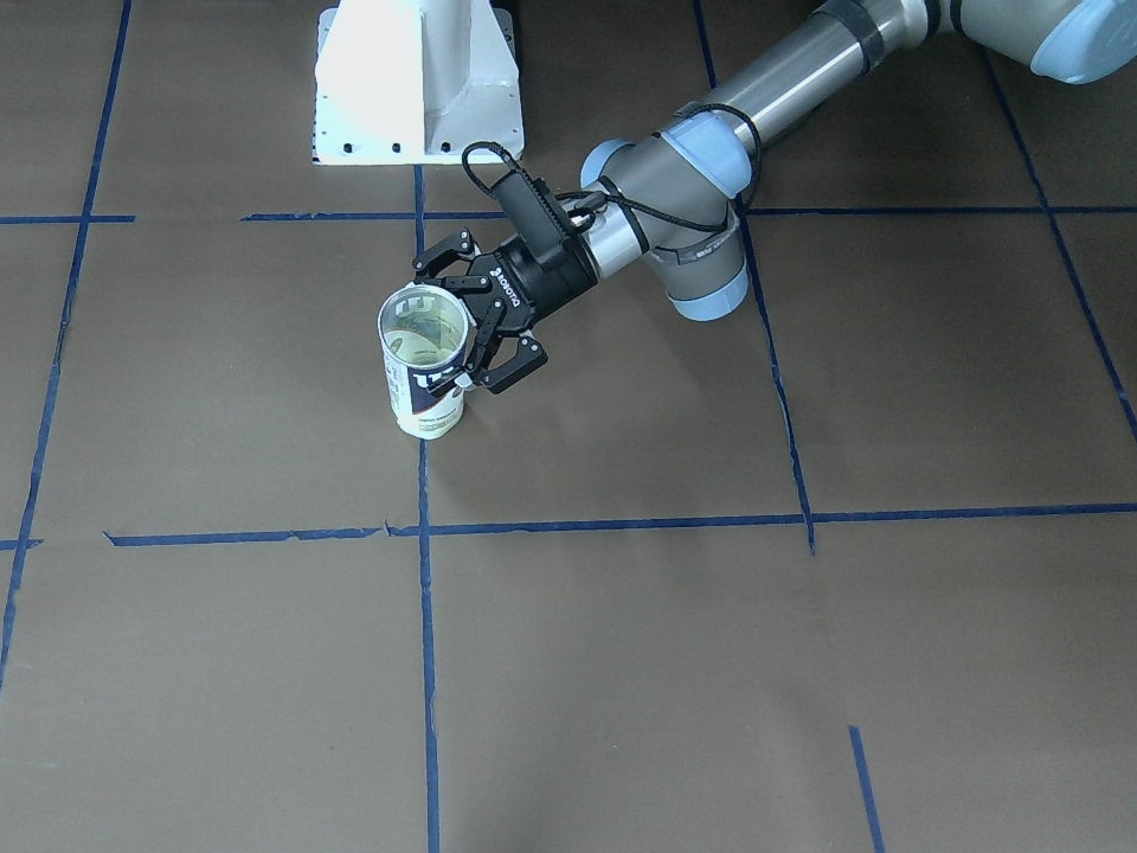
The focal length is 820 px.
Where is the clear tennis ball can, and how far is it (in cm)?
(421, 324), 75.2 cm
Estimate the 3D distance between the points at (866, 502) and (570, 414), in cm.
32.7
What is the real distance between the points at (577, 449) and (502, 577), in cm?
16.3
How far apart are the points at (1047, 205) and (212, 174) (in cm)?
106.1
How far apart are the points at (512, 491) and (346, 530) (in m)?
0.175
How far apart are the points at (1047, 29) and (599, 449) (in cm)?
53.9
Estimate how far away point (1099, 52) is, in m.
0.697
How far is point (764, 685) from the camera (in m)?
0.784
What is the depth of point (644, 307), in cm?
96.0
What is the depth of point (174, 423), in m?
0.872
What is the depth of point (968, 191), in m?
1.059
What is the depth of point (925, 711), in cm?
78.1
